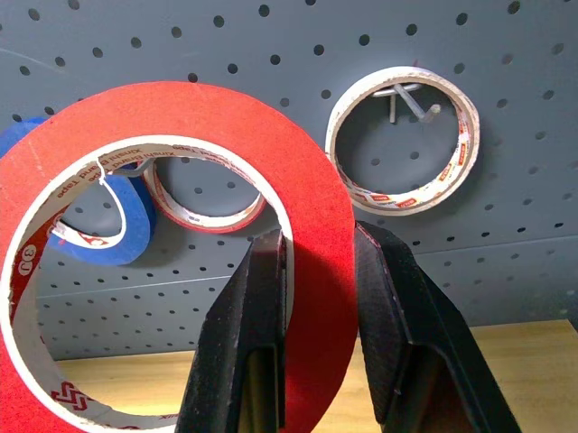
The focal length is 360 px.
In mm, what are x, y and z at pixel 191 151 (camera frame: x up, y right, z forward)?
(19, -27, 105)

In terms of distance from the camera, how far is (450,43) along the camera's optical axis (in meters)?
0.189

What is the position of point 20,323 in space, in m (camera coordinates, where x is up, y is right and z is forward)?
(-0.031, -0.075, 0.099)

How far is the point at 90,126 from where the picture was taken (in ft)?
0.329

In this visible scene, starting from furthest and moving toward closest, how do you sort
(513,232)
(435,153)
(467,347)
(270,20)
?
(513,232), (435,153), (270,20), (467,347)

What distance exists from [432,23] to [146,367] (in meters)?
0.363

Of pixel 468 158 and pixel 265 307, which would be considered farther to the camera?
pixel 468 158

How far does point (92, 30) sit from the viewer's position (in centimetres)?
19.4

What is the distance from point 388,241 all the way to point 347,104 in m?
0.120

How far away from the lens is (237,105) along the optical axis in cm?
10.1

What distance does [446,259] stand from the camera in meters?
0.284

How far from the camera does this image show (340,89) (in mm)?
205

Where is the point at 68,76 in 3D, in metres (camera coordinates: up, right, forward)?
(0.083, -0.129, 0.210)

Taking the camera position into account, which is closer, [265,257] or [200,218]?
[265,257]

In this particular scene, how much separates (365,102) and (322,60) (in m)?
0.033

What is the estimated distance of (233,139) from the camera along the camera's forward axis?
100mm

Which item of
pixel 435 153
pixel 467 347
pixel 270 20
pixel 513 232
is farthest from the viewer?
pixel 513 232

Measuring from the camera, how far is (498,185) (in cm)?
24.5

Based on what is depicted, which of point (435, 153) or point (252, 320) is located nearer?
point (252, 320)

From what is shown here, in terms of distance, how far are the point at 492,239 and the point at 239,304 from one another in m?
0.265

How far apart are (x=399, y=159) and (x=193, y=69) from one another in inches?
5.28

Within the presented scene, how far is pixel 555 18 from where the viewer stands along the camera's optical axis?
0.184m

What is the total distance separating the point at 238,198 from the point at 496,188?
179 mm
